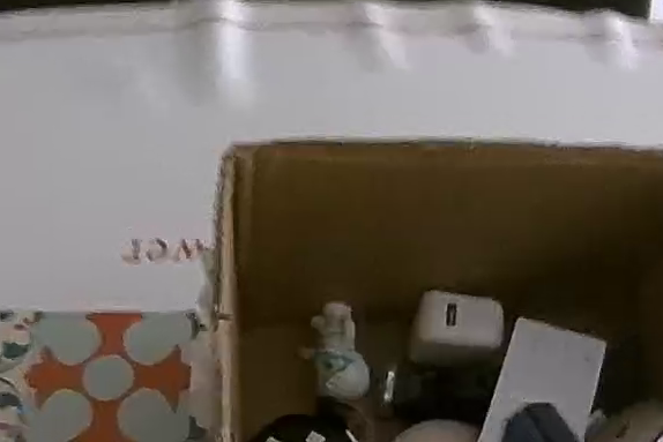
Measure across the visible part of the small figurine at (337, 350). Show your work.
True size: about 5.3 cm
Edge pixels: (330, 302), (346, 400)
Size in the image = sqrt((346 - 330)^2 + (400 - 302)^2) = 99 px
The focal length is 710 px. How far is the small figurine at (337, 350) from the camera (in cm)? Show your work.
Distance = focal length * true size / size in the image = 710 * 5.3 / 99 = 38.0 cm
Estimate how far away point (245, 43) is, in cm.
56.0
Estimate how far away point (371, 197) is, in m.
0.30
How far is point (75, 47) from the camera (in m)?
0.56
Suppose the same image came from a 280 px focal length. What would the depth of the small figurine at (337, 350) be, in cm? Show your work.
Distance = focal length * true size / size in the image = 280 * 5.3 / 99 = 15.0 cm
